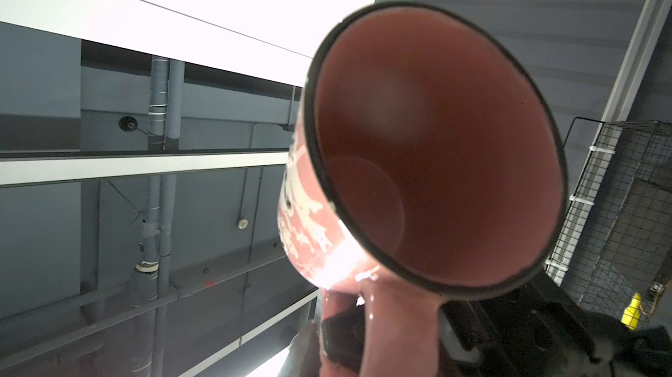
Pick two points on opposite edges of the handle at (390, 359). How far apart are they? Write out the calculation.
Real span: about 1.8 cm
Endpoints: (363, 356), (438, 366)
Apparent span = sqrt((438 - 363)^2 + (366 - 356)^2) = 76 px
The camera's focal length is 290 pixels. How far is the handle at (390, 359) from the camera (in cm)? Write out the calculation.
Depth = focal length * real span / apparent span = 290 * 1.8 / 76 = 6.9 cm
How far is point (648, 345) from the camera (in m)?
0.174
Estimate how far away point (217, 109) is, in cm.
205.6
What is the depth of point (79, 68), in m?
1.361
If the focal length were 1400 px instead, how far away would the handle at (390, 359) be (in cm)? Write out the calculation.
Depth = focal length * real span / apparent span = 1400 * 1.8 / 76 = 33.2 cm
